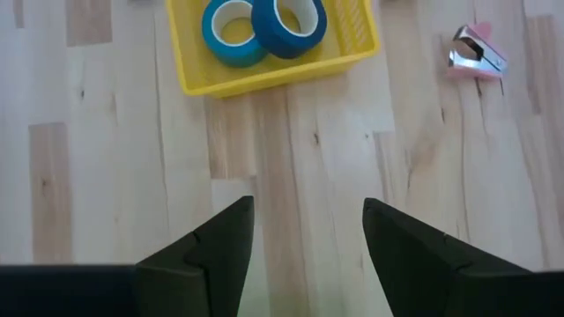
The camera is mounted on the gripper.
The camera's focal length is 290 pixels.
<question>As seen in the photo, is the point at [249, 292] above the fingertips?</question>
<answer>no</answer>
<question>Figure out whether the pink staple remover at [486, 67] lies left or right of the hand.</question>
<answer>right</answer>
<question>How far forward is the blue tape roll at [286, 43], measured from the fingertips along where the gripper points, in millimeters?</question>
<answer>151 millimeters</answer>
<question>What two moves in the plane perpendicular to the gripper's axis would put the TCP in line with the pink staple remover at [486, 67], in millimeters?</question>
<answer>right 168 millimeters and up 45 millimeters</answer>
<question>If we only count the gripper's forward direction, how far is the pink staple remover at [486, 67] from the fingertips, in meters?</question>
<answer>0.164 meters</answer>
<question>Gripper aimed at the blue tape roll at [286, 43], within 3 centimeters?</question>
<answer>no</answer>
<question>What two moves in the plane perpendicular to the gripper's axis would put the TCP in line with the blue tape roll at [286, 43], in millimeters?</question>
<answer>left 7 millimeters and up 63 millimeters</answer>
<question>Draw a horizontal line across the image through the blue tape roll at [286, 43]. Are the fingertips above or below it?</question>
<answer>below</answer>
